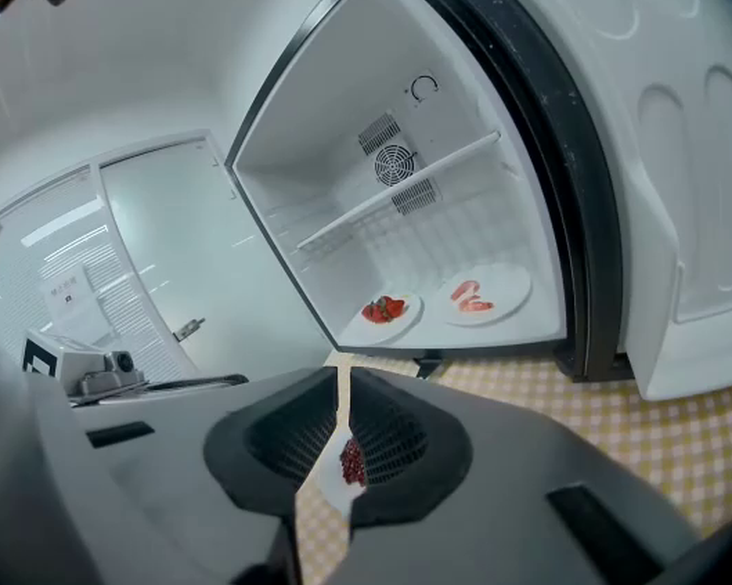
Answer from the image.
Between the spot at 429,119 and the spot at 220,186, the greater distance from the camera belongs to the spot at 220,186.
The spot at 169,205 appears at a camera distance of 101.7 cm.
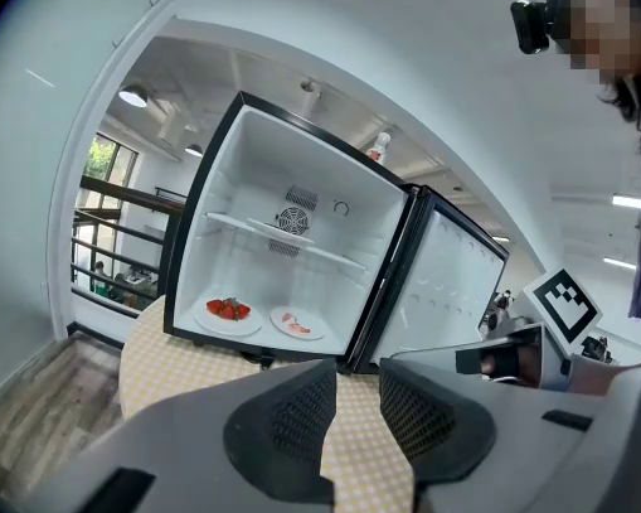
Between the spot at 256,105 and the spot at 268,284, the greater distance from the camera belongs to the spot at 268,284.
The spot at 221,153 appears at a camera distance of 29.5 cm.
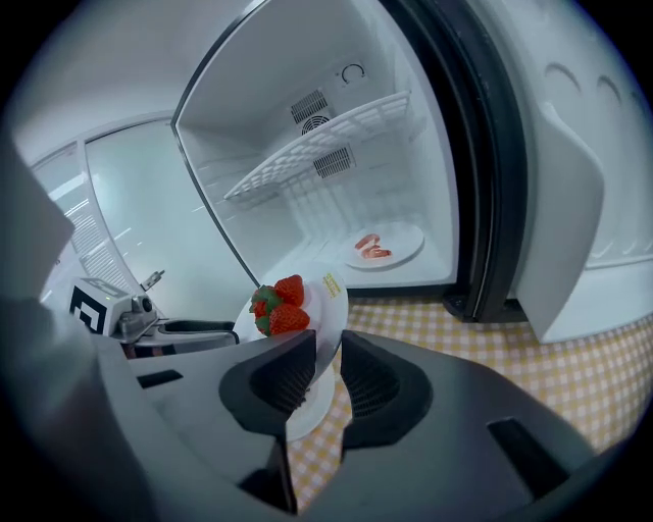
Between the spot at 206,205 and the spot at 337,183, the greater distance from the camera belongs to the spot at 337,183.
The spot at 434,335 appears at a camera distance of 16.2 cm.
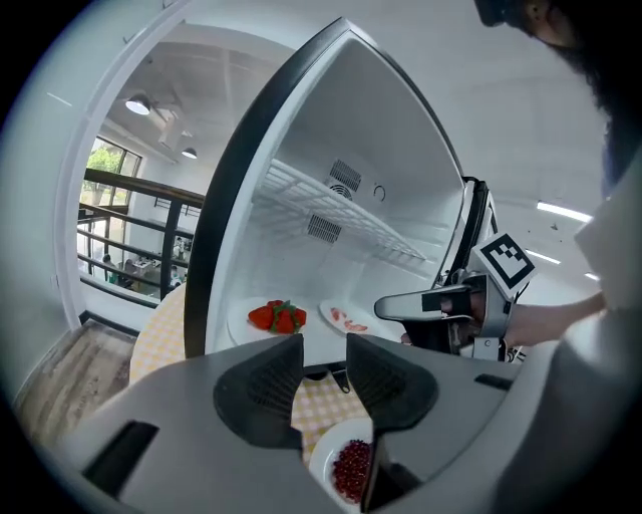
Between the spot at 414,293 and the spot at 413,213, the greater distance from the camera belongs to the spot at 413,213.
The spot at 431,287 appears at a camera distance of 29.0 cm.
